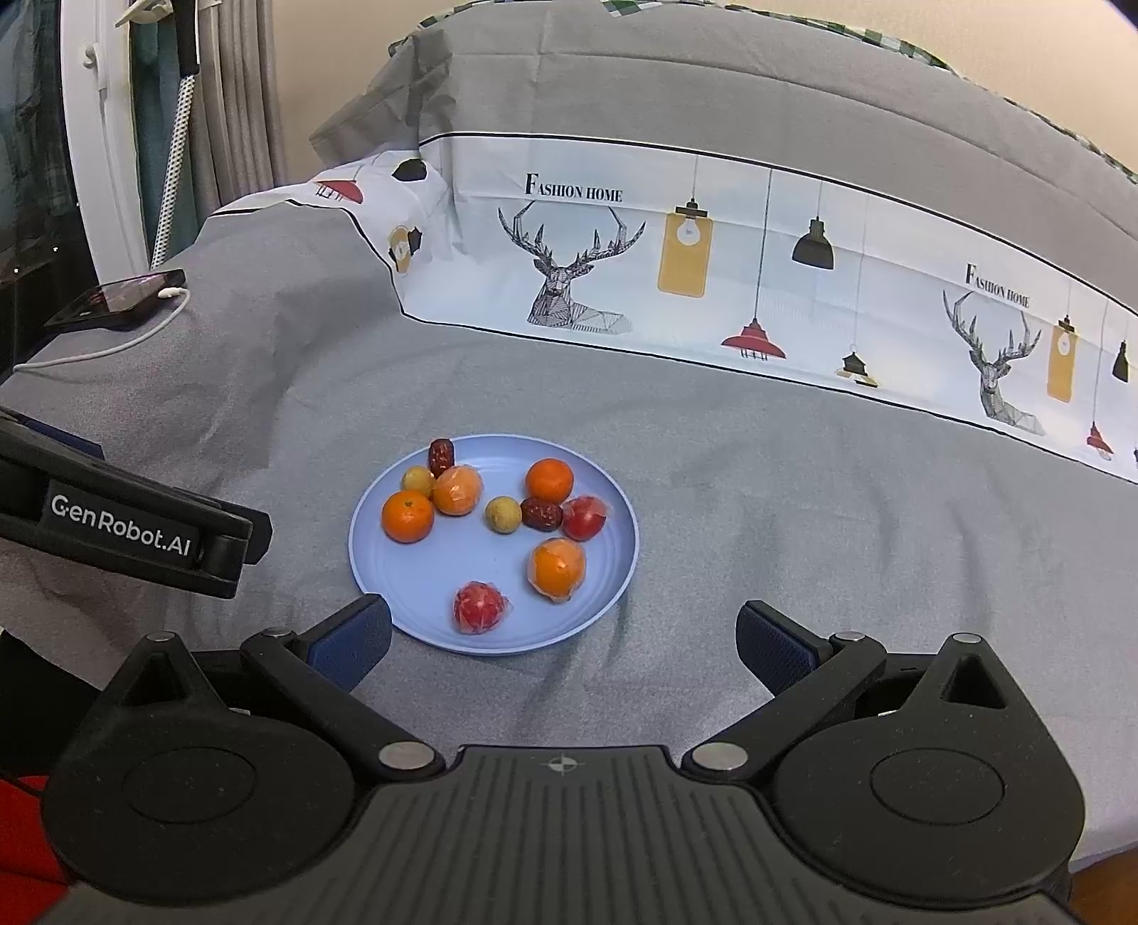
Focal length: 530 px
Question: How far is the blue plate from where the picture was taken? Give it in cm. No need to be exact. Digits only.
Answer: 35

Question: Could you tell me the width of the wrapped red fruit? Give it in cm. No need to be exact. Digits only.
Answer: 3

